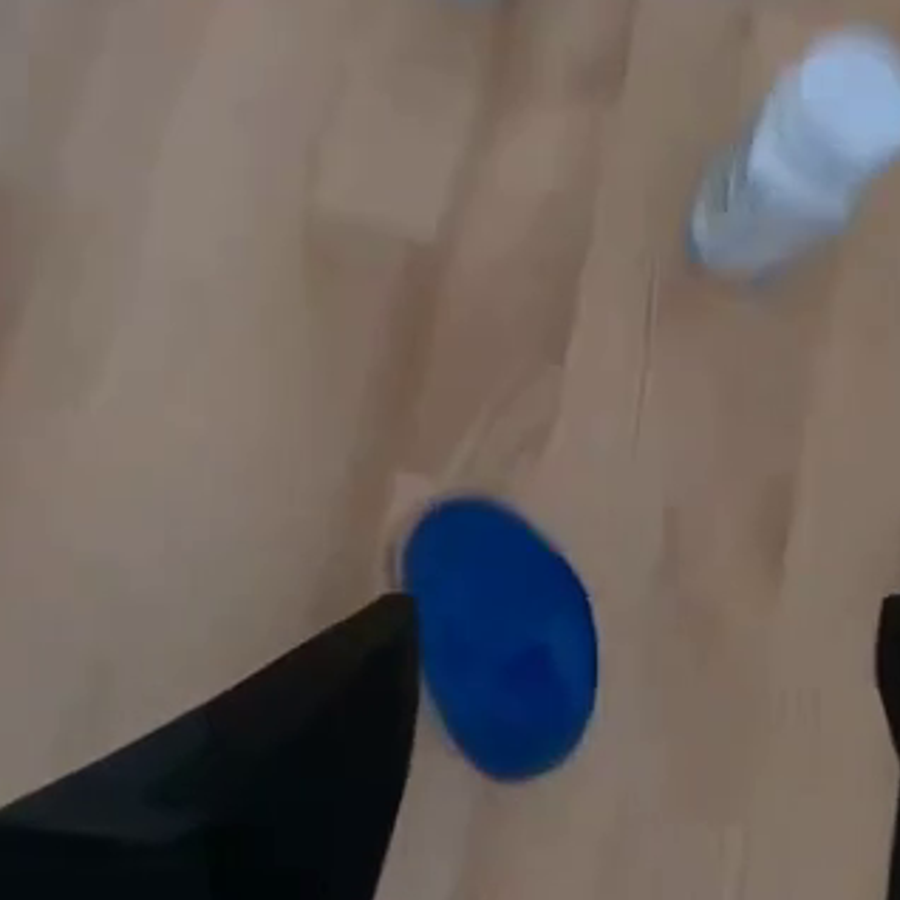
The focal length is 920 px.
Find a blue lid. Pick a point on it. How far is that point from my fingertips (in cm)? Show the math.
Where the fingertips would meet: pixel (662, 640), depth ~ 11.0 cm
Blue lid: pixel (502, 638), depth ~ 21.1 cm
Ahead = object depth - fingertip depth = 21.1 - 11.0 = 10.1 cm
Right of the fingertips ~ -2.7 cm
Down from the fingertips ~ 1.7 cm
Straight-line distance = sqrt(ahead**2 + right**2 + down**2) = sqrt(10.1**2 + (-2.7)**2 + 1.7**2) = 10.6 cm
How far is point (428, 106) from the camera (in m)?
0.320
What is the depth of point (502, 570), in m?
0.217
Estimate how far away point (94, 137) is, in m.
0.287
